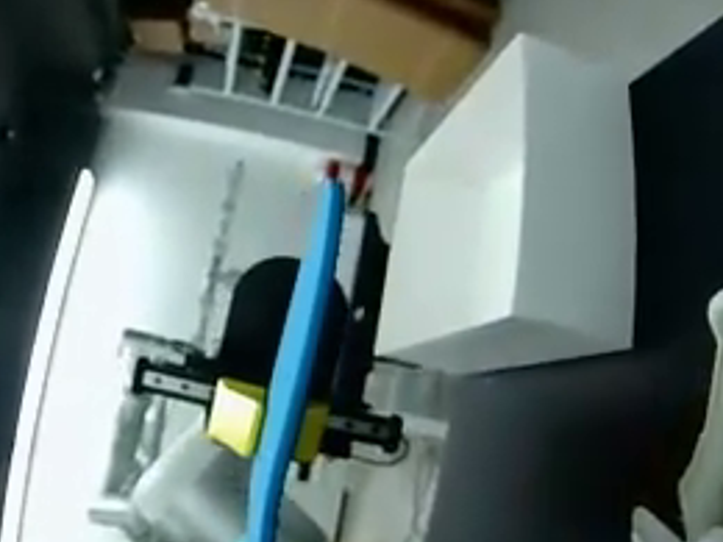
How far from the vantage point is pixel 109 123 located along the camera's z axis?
16.260ft

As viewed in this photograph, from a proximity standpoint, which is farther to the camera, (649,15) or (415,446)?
(415,446)

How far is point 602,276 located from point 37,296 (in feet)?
16.254

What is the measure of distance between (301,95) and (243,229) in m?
1.372

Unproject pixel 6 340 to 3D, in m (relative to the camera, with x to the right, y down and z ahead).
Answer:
(-2.998, 0.504, 4.339)

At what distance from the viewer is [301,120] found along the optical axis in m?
5.282

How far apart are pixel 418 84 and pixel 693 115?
348.3cm

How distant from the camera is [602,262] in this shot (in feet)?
1.710

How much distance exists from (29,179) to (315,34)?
291.7 centimetres

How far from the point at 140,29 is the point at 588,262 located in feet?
16.155

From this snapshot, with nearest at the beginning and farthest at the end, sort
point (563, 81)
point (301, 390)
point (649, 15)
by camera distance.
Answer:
point (301, 390), point (563, 81), point (649, 15)

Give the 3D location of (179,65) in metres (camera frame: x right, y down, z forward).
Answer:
(-1.622, -1.987, 5.129)

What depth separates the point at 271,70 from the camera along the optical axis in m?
4.908

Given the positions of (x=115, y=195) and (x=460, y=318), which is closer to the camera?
(x=460, y=318)

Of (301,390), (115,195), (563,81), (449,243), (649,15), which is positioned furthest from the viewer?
(115,195)

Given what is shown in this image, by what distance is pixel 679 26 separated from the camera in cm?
158.6

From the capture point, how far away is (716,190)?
447mm

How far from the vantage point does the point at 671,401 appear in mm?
444

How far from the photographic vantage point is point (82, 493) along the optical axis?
4.237 meters

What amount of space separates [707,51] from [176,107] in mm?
5149

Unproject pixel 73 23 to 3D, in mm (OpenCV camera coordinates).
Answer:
(-2185, -2095, 4049)

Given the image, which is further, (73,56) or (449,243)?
(73,56)

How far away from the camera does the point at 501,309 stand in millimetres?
492
